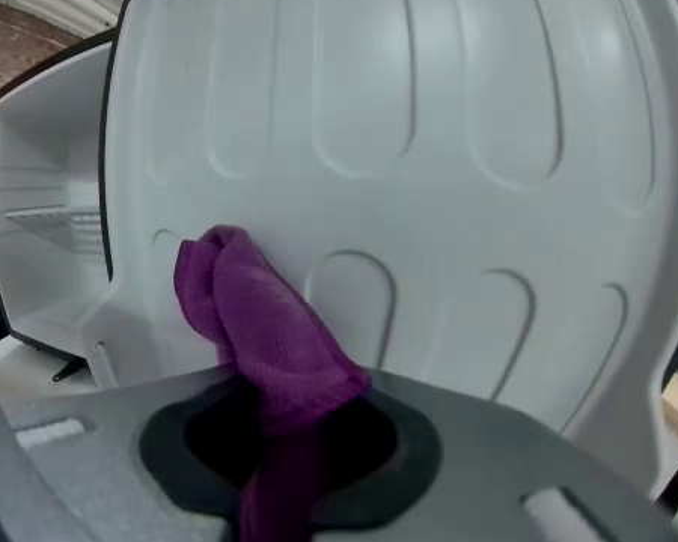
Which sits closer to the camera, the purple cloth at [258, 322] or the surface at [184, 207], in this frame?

The nearer one is the purple cloth at [258, 322].

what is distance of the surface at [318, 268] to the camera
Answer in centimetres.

About 9.1 centimetres.

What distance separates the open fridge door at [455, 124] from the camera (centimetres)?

Estimated at 6.3 centimetres.

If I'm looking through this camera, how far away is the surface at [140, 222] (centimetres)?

The camera is 10.8 centimetres from the surface at [140, 222].

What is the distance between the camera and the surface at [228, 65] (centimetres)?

7.2 centimetres, roughly.

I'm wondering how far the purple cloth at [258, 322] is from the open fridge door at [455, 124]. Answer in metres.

Looks like 0.091 metres.

